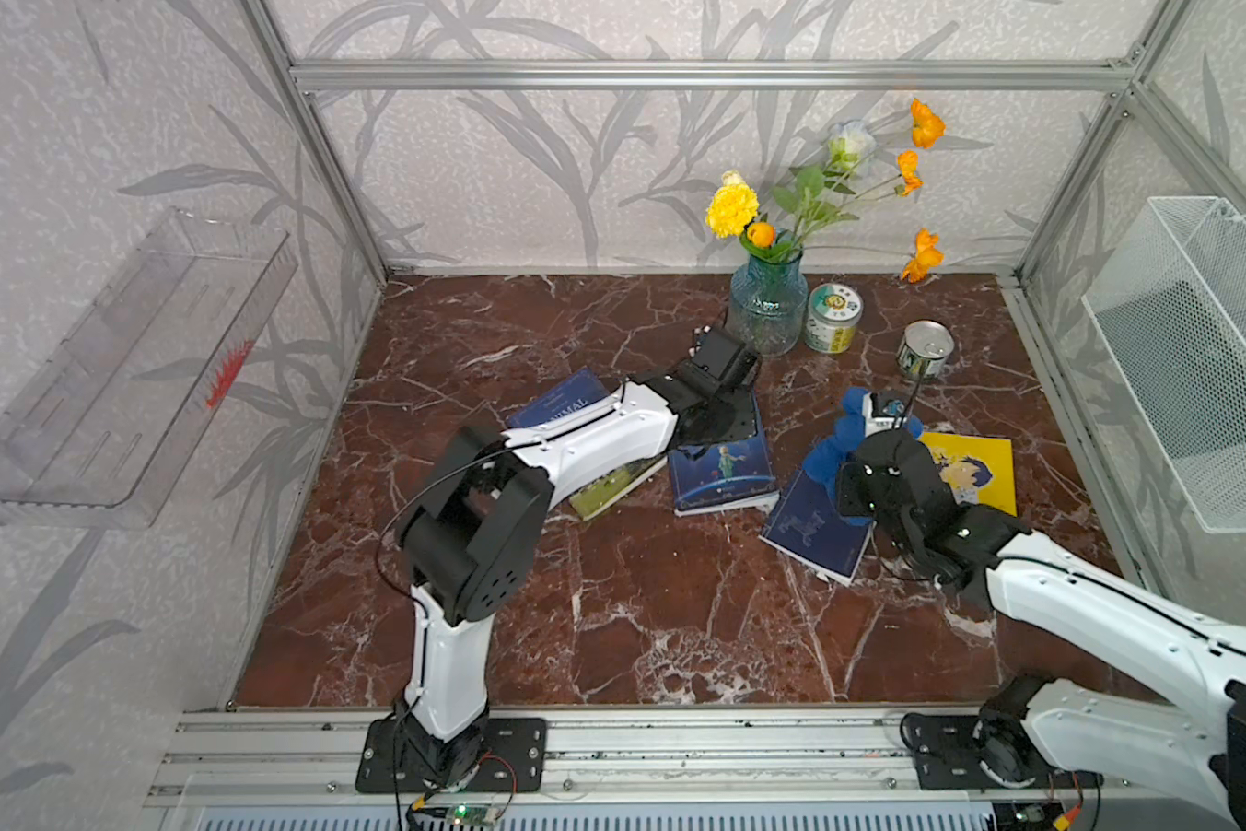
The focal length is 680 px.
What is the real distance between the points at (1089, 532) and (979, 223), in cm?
54.4
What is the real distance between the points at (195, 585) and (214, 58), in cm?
64.1
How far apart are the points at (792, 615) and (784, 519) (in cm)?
12.4
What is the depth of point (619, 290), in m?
1.213
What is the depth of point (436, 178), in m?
1.118
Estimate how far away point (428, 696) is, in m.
0.603
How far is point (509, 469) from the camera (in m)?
0.532
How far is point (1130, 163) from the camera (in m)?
1.009
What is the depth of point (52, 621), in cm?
62.6
